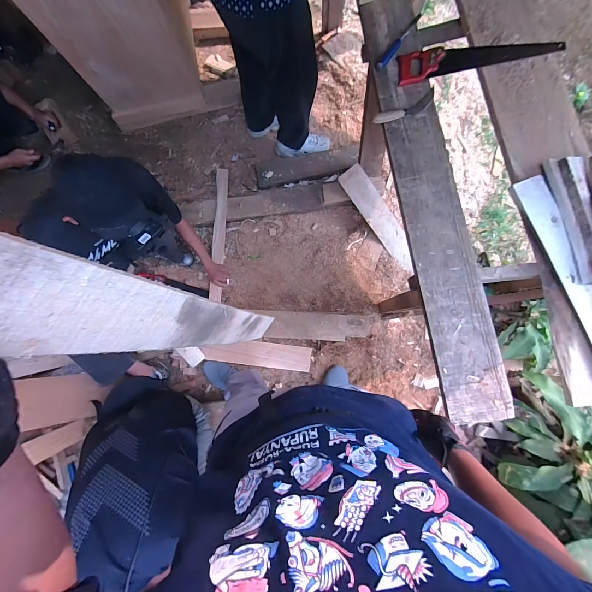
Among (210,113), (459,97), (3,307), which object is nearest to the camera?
(3,307)

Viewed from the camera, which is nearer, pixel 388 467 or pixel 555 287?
pixel 388 467

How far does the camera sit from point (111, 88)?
52.54 inches

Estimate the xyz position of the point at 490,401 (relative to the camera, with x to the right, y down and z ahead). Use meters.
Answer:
(0.475, 0.259, 0.750)

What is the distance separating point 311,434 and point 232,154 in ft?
5.062

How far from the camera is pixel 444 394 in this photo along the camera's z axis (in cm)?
77.2

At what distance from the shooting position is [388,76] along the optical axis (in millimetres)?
884

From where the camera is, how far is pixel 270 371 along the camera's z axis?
4.622 feet

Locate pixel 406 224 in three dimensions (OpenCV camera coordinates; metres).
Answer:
(0.300, -0.195, 0.831)

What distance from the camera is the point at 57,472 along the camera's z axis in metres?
1.292

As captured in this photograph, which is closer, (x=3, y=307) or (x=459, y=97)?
(x=3, y=307)

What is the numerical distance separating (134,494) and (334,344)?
0.892 m

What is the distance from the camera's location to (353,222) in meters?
1.524

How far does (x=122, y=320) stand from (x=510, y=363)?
1678 mm

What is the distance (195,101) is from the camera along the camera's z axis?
1.462m

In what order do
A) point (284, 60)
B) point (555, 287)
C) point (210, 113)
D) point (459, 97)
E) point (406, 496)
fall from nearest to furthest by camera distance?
point (406, 496) → point (555, 287) → point (284, 60) → point (210, 113) → point (459, 97)

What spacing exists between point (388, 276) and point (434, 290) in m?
0.671

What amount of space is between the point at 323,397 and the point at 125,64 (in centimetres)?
152.6

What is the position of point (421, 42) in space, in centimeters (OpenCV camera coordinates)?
(37.1, -74.9, 90.6)

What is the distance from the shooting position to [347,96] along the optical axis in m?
1.575

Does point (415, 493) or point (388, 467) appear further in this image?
point (388, 467)

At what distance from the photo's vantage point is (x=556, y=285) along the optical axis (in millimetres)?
785

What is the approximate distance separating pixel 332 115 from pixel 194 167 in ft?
2.528
